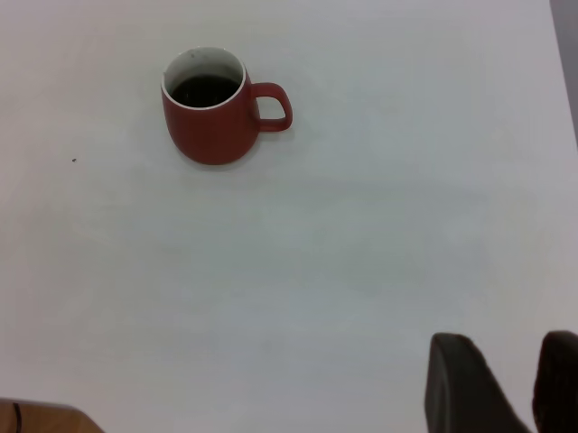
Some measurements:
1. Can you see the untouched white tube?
No.
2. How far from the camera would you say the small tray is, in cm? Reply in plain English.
I can't spot any small tray.
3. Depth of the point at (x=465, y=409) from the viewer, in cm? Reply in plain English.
The distance between the camera and the point at (x=465, y=409) comes out to 9.0 centimetres.
